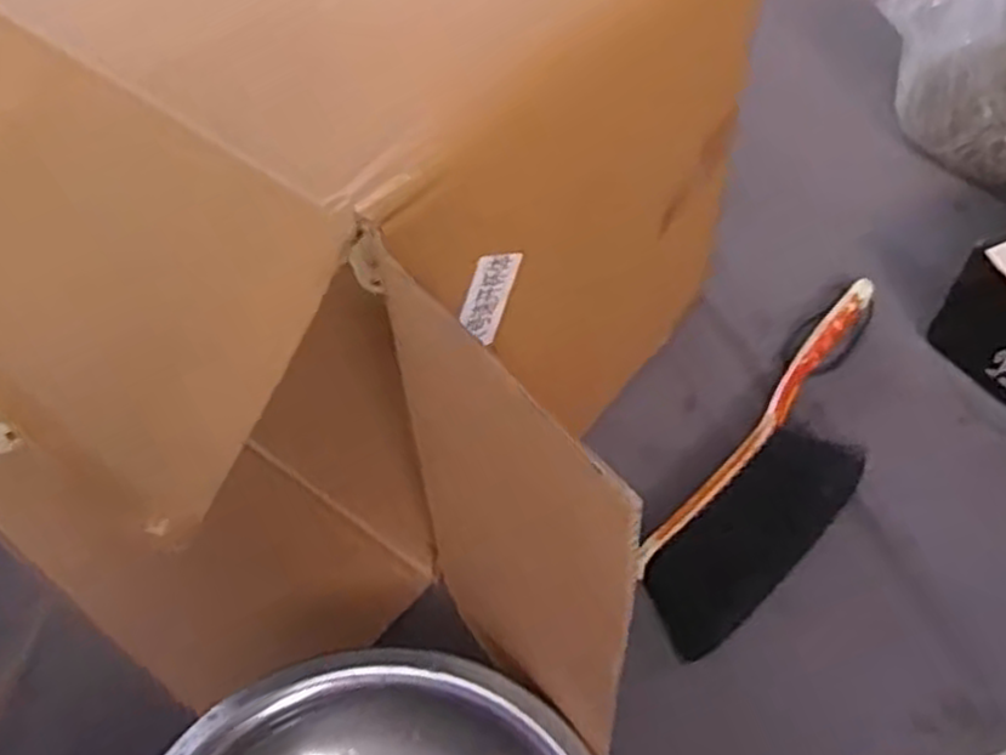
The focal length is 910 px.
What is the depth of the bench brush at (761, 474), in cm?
67.8
